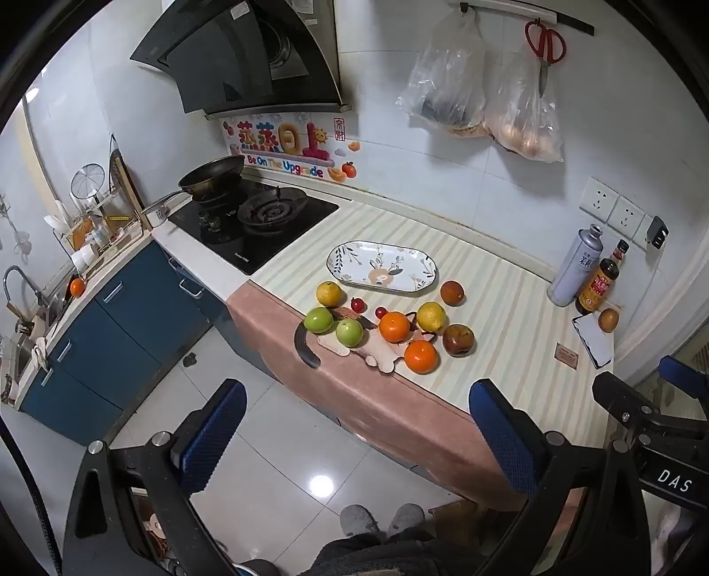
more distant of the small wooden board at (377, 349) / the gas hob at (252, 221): gas hob
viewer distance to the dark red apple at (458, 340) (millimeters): 505
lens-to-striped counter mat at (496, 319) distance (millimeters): 592
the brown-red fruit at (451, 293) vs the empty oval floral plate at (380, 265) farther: empty oval floral plate
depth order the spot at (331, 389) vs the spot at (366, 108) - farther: spot at (366, 108)
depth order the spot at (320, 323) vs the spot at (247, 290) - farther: spot at (247, 290)
